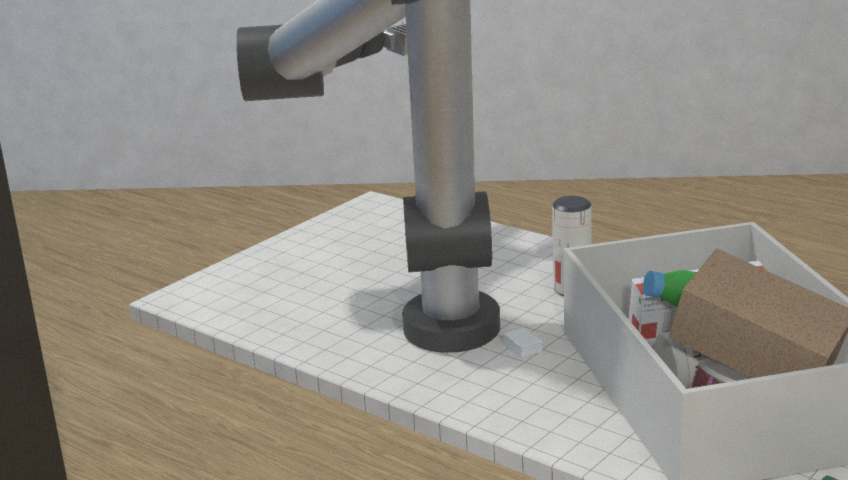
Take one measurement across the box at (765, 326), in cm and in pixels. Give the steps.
Real size ≈ 17.0 cm
Edge pixels: (683, 289), (835, 358)
Size in pixels = √((835 - 683)² + (358 - 289)²) = 167 px
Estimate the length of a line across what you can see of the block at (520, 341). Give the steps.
Real size ≈ 4.7 cm
Edge pixels: (508, 332), (536, 353)
Size in pixels = √((536 - 508)² + (353 - 332)²) = 35 px
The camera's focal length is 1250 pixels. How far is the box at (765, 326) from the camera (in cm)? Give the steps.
Distance from the camera = focal length × real size / size in pixels = 1250 × 17.0 / 167 = 127.2 cm
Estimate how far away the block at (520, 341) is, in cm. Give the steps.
Distance from the camera = focal length × real size / size in pixels = 1250 × 4.7 / 35 = 167.9 cm
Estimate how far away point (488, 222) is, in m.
1.558
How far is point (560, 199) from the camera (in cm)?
171.1
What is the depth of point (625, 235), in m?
3.877
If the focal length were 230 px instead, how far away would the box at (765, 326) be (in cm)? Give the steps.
Distance from the camera = focal length × real size / size in pixels = 230 × 17.0 / 167 = 23.4 cm
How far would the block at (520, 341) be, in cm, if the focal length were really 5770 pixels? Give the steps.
Distance from the camera = focal length × real size / size in pixels = 5770 × 4.7 / 35 = 774.8 cm
